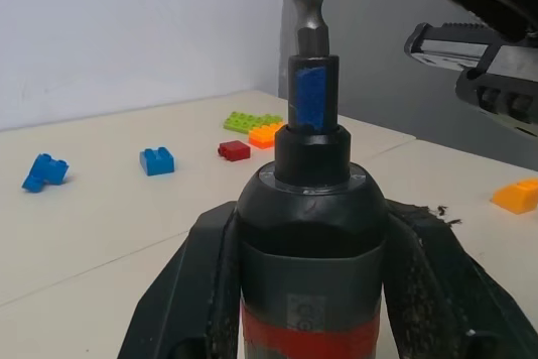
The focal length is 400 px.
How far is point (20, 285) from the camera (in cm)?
27.5
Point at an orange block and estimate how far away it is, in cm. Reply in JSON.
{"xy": [518, 198], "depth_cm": 40.6}
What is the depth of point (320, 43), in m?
0.075
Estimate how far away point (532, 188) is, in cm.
40.6
